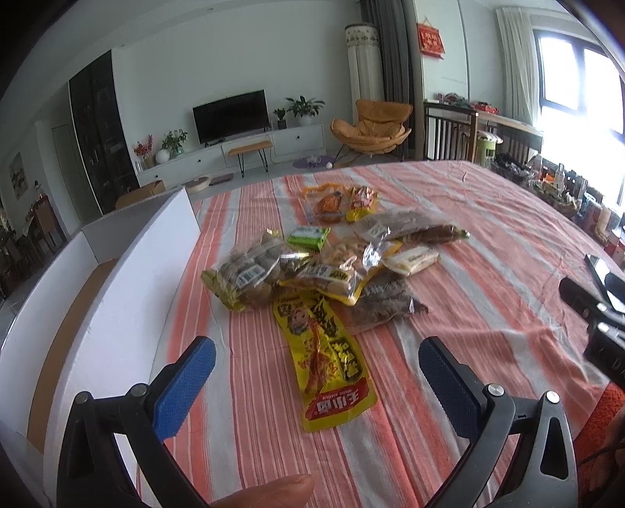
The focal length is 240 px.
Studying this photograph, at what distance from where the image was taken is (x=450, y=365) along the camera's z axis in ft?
0.26

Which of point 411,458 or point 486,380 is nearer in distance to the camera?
point 411,458

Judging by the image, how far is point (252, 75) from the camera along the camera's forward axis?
2.04 meters

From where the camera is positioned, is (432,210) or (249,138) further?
(249,138)

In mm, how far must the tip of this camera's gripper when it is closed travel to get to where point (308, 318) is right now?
103

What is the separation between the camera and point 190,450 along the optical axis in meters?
0.14

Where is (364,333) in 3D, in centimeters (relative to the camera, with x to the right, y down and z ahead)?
(4.8, 6.3, 22.9)

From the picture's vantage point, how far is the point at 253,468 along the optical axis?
13.6cm

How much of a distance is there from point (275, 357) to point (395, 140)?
77.60 inches

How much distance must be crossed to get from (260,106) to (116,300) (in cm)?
289.4

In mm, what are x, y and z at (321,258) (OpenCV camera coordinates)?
(7, -13, 284)

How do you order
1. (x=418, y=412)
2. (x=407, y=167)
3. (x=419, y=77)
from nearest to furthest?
1. (x=418, y=412)
2. (x=407, y=167)
3. (x=419, y=77)

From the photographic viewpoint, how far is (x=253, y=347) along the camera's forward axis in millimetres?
227

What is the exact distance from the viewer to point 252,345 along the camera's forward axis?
0.23 meters

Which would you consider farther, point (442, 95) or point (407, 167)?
point (442, 95)

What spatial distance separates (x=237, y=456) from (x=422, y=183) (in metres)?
0.60

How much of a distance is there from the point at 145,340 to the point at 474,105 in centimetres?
314.2

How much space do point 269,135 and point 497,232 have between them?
8.799 feet

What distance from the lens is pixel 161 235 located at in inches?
11.11

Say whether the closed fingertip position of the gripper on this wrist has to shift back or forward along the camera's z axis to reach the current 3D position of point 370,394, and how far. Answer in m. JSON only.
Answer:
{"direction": "forward", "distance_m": 0.028}

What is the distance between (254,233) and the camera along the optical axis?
1.311ft

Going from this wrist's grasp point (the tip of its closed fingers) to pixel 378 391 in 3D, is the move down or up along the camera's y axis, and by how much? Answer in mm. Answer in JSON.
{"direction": "down", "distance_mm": 68}

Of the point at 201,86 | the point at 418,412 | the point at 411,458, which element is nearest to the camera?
the point at 411,458

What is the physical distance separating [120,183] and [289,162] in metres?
2.32

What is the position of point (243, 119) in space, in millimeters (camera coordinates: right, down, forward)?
(-843, -1758, 2328)

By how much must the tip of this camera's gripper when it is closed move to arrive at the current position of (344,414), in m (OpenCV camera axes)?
(0.022, 0.074, 0.027)

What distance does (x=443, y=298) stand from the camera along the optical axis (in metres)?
0.25
